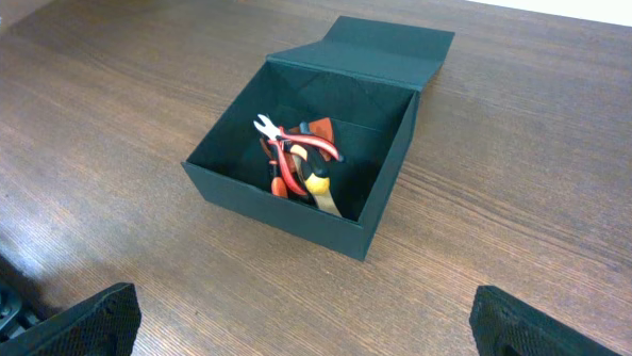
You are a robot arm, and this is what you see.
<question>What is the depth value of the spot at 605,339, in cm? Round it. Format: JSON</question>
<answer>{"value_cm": 30}</answer>
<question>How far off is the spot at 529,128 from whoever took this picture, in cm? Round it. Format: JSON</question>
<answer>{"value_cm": 44}</answer>
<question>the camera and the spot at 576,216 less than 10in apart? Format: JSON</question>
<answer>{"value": false}</answer>
